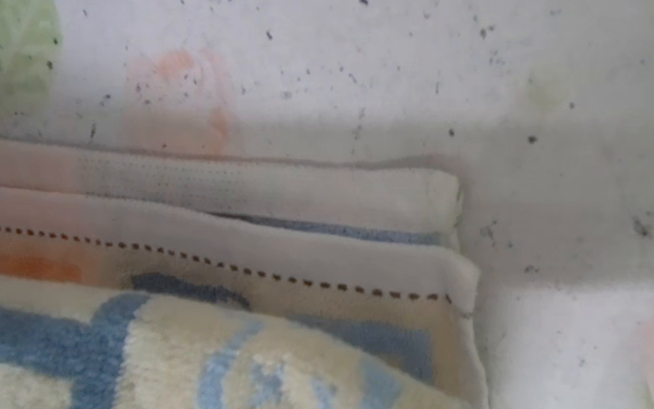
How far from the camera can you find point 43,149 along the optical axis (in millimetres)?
183

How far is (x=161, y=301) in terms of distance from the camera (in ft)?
0.420

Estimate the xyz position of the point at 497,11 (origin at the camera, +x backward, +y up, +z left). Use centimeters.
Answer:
(-10.8, 4.1, -4.0)

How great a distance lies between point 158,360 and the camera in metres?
0.119

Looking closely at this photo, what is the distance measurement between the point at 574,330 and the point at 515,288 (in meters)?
0.019

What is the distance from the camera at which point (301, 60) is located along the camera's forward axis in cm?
13.4

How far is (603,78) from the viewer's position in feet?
0.330

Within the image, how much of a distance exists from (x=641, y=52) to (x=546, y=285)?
0.057 m

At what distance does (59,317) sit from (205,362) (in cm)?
4.2

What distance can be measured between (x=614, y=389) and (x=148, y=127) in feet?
0.504

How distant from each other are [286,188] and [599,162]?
85 millimetres

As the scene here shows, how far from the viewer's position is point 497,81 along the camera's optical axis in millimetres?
112

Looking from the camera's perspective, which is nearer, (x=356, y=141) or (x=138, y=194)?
(x=356, y=141)

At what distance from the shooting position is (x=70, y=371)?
0.421 feet

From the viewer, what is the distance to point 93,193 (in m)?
0.177

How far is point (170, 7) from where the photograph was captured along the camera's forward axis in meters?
0.149

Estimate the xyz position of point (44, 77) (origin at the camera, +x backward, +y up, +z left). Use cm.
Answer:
(-17.7, 3.6, 8.4)

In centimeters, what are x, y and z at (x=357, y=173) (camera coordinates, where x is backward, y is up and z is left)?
(-13.4, 0.7, -1.0)

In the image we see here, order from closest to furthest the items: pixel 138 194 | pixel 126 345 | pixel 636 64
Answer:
pixel 636 64, pixel 126 345, pixel 138 194

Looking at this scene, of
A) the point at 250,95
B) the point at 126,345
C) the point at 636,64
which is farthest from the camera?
the point at 250,95

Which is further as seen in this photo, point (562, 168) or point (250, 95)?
point (250, 95)

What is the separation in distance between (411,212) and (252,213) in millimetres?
50
